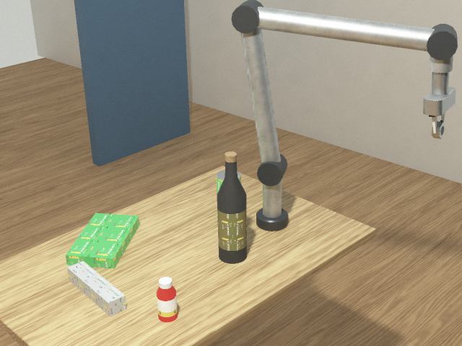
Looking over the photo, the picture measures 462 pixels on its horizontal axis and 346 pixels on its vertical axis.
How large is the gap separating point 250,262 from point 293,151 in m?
2.70

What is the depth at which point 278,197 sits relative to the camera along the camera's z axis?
1949mm

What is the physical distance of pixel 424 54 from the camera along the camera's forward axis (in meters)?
3.90

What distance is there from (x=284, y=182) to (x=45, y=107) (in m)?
2.24

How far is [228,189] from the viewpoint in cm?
174.3

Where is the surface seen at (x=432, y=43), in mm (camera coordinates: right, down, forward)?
(479, -308, 1638)

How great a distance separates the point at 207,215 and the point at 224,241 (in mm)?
276

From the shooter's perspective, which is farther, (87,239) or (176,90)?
(176,90)

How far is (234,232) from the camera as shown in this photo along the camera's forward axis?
178.2cm

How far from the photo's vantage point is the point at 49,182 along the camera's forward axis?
413.8 centimetres

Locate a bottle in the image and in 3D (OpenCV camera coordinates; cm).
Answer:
[167, 300], at (-14.6, 29.3, 157.8)

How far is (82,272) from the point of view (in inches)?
67.93

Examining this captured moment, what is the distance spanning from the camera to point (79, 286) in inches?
67.90

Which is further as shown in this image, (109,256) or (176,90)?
(176,90)

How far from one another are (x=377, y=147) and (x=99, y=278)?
9.654 feet

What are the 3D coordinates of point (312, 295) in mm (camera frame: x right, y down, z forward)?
(359, 544, 3048)

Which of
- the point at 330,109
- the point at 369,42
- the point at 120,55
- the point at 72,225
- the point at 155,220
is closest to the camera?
the point at 369,42

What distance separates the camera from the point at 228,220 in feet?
5.80
